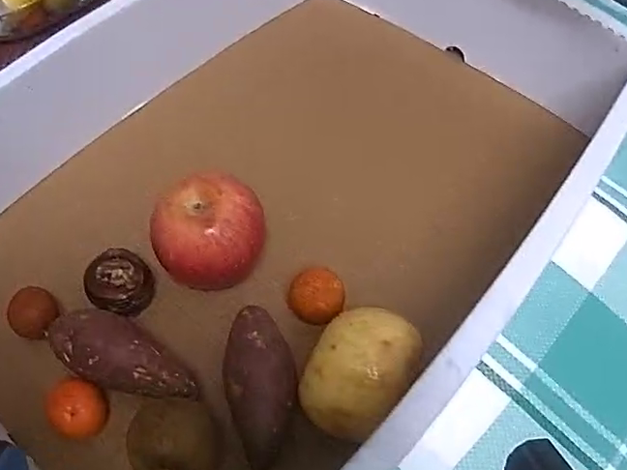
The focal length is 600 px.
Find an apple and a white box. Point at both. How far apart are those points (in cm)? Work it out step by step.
Apple: at (208, 230), depth ≈ 32.3 cm
White box: at (535, 232), depth ≈ 26.1 cm
Difference in the image plane ≈ 15.9 cm
Depth difference = 32.3 - 26.1 = 6.2 cm
Total distance = sqrt(difference in the image plane^2 + depth difference^2) = sqrt(15.9^2 + 6.2^2) = 17.1 cm
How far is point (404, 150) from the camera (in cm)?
41.4
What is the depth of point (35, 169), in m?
0.398
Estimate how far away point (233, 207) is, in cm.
32.6
